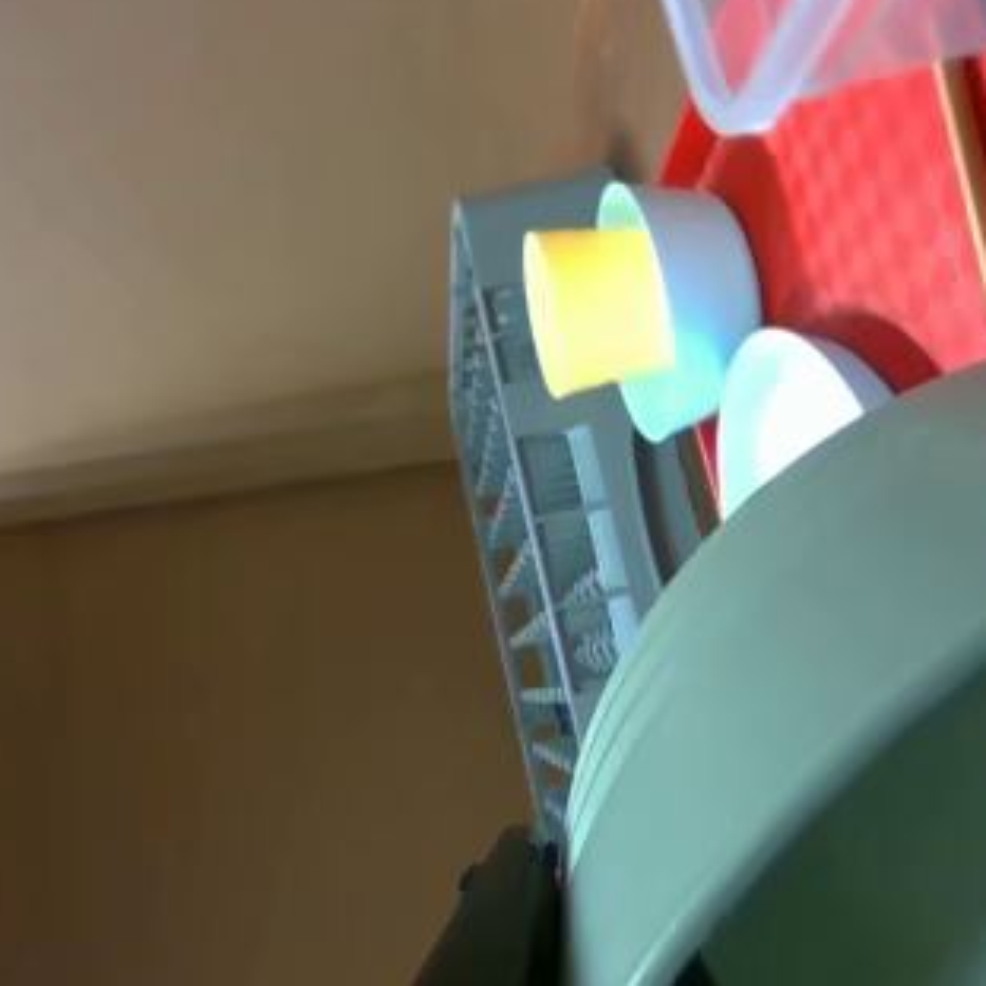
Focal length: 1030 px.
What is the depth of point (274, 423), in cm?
116.5
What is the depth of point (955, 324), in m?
0.302
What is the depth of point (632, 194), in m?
0.432
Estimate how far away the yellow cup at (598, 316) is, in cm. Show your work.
Actual size: about 7.0 cm
Edge pixels: (583, 229), (610, 382)
Size in pixels = sqrt((610 - 583)^2 + (382 - 229)^2) = 155 px
Distance from the camera = focal length * actual size / size in pixels = 1030 * 7.0 / 155 = 46.5 cm
